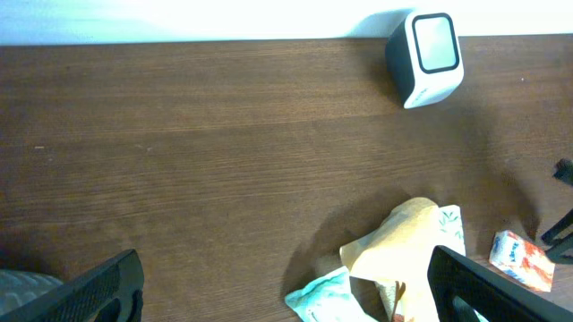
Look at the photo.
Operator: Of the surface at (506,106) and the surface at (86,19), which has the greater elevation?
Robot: the surface at (86,19)
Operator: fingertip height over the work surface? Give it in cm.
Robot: 28.2 centimetres
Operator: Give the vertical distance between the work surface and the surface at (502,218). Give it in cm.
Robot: 0.0 centimetres
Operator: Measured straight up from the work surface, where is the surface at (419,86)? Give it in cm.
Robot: 5.7 centimetres
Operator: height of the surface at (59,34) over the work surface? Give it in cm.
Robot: 1.5 centimetres
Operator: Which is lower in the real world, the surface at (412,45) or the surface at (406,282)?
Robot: the surface at (406,282)
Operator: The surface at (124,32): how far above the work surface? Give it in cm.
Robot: 1.8 centimetres
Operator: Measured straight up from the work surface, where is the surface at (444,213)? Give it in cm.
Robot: 2.2 centimetres
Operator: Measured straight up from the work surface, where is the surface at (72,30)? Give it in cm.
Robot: 2.3 centimetres
